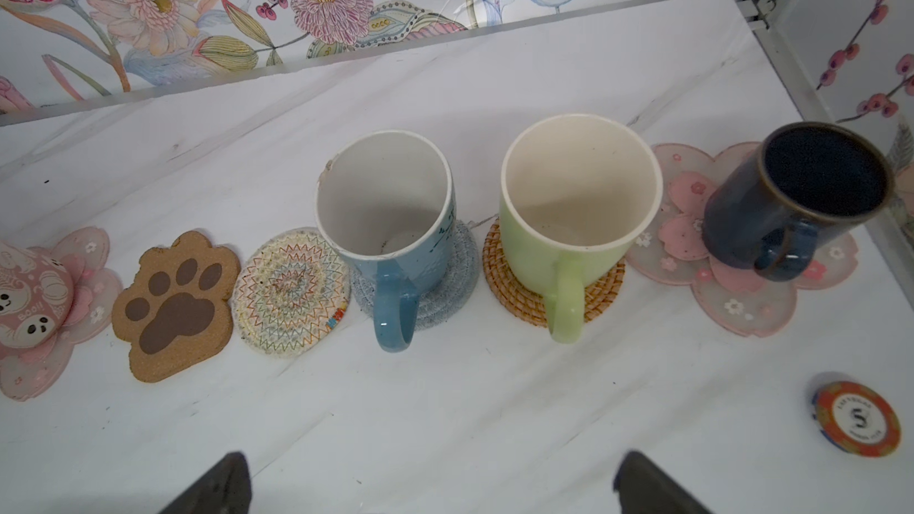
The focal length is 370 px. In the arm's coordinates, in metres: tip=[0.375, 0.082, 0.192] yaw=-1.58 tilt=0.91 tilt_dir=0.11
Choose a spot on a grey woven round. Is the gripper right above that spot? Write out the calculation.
Grey woven round: at (438, 305)
Spot straight below the gripper: (464, 456)
Error right in the image ≈ -0.015 m
Error up in the image ≈ 0.100 m
Image right, in the arm's axes = (cos(yaw), sin(yaw)) = (cos(-1.58), sin(-1.58)) = (-0.009, -1.000)
Image up, in the arm's axes = (-sin(yaw), cos(yaw)) = (1.000, -0.009)
Move = error right × image right + error up × image up = -0.015 × (-0.009, -1.000) + 0.100 × (1.000, -0.009) = (0.100, 0.014) m
Goal = tip + move = (0.375, 0.082) + (0.100, 0.014) = (0.475, 0.096) m
Length of the move = √(0.100² + 0.014²) = 0.101 m
Lined up (within 0.02 m)? 0.101 ≥ 0.02, so no
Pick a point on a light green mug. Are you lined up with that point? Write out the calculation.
Light green mug: at (582, 173)
Spot straight below the gripper: (464, 456)
Error right in the image ≈ 0.089 m
Error up in the image ≈ 0.155 m
Image right, in the arm's axes = (cos(yaw), sin(yaw)) = (cos(-1.58), sin(-1.58)) = (-0.009, -1.000)
Image up, in the arm's axes = (-sin(yaw), cos(yaw)) = (1.000, -0.009)
Move = error right × image right + error up × image up = 0.089 × (-0.009, -1.000) + 0.155 × (1.000, -0.009) = (0.154, -0.090) m
Goal = tip + move = (0.375, 0.082) + (0.154, -0.090) = (0.529, -0.008) m
Length of the move = √(0.154² + (-0.090)²) = 0.178 m
Lined up (within 0.02 m)? 0.178 ≥ 0.02, so no
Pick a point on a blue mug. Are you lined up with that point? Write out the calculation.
Blue mug: at (812, 185)
Spot straight below the gripper: (464, 456)
Error right in the image ≈ 0.233 m
Error up in the image ≈ 0.145 m
Image right, in the arm's axes = (cos(yaw), sin(yaw)) = (cos(-1.58), sin(-1.58)) = (-0.009, -1.000)
Image up, in the arm's axes = (-sin(yaw), cos(yaw)) = (1.000, -0.009)
Move = error right × image right + error up × image up = 0.233 × (-0.009, -1.000) + 0.145 × (1.000, -0.009) = (0.143, -0.234) m
Goal = tip + move = (0.375, 0.082) + (0.143, -0.234) = (0.518, -0.152) m
Length of the move = √(0.143² + (-0.234)²) = 0.274 m
Lined up (within 0.02 m)? 0.274 ≥ 0.02, so no
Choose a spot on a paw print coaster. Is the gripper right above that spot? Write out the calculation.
Paw print coaster: at (171, 312)
Spot straight below the gripper: (464, 456)
Error right in the image ≈ -0.249 m
Error up in the image ≈ 0.107 m
Image right, in the arm's axes = (cos(yaw), sin(yaw)) = (cos(-1.58), sin(-1.58)) = (-0.009, -1.000)
Image up, in the arm's axes = (-sin(yaw), cos(yaw)) = (1.000, -0.009)
Move = error right × image right + error up × image up = -0.249 × (-0.009, -1.000) + 0.107 × (1.000, -0.009) = (0.109, 0.248) m
Goal = tip + move = (0.375, 0.082) + (0.109, 0.248) = (0.484, 0.330) m
Length of the move = √(0.109² + 0.248²) = 0.271 m
Lined up (within 0.02 m)? 0.271 ≥ 0.02, so no
